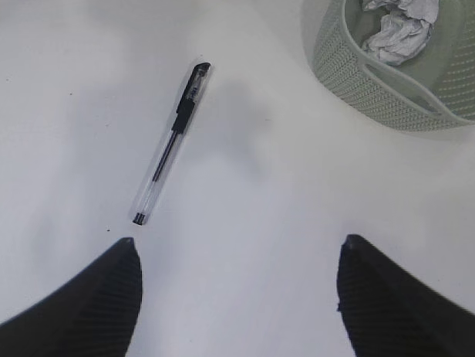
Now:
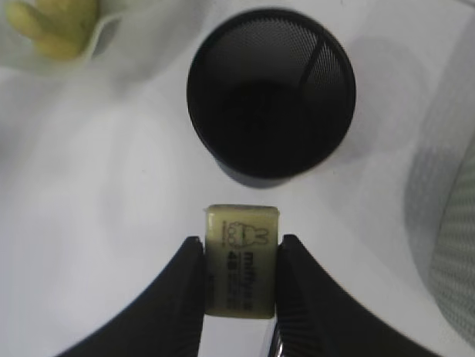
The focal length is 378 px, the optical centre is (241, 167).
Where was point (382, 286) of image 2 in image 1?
[277, 62]
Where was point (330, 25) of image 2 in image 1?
out of view
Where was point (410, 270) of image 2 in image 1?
[299, 55]
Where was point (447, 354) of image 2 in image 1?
[317, 117]
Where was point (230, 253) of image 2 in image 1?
out of view
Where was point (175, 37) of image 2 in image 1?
out of view
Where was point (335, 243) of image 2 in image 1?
[247, 26]
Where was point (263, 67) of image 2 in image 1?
out of view
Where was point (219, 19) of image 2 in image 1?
out of view
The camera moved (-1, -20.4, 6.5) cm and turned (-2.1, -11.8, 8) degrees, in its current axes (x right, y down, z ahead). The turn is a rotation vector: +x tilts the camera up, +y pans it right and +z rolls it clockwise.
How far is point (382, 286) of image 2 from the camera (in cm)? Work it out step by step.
Same point in image 1: (277, 62)
Lens distortion: small
Corrected for the turn = (277, 62) rotated by (2.1, 11.8, -8) degrees = (342, 33)
Shift in y = 33 - 286 = -253 px
Pixels from centre = 33 - 167 = -134 px
Depth = (focal length · move down - pixels from centre · move ahead) / shift = (378 · (-20.4) - (-134) · 6.5) / (-253) = (-7711.2 - (-871)) / (-253) = -6840.2 / (-253) = 27.0 cm
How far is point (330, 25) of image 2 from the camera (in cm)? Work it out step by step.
Same point in image 1: out of view, so can't triangulate
Depth by eye ≈ 29.3 cm
